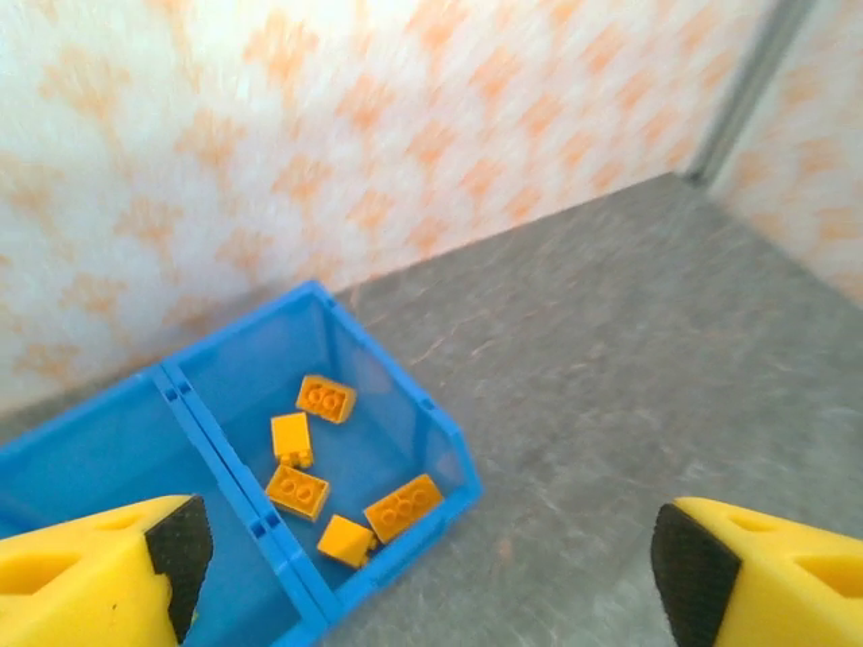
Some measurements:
The gripper should back off from the blue container near (x=237, y=378); which way should it move sideways?
right
Is the orange lego near (x=406, y=506) out of reach for the gripper fingertips if they can only go 17 centimeters in a straight line? Yes or no?
yes
To get the blue container near (x=237, y=378) onto the orange lego near (x=406, y=506), is the required image direction down or up?
down
